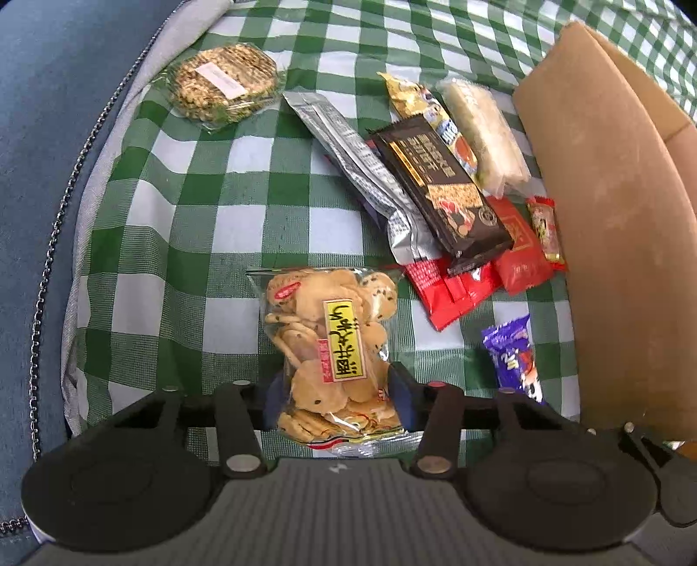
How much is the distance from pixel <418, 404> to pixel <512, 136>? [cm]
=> 24 cm
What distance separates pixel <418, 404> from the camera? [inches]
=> 4 in
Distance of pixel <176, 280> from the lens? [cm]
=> 17 cm
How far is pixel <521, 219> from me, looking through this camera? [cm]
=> 22 cm
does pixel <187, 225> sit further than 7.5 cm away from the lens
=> Yes
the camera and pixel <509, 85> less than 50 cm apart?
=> Yes
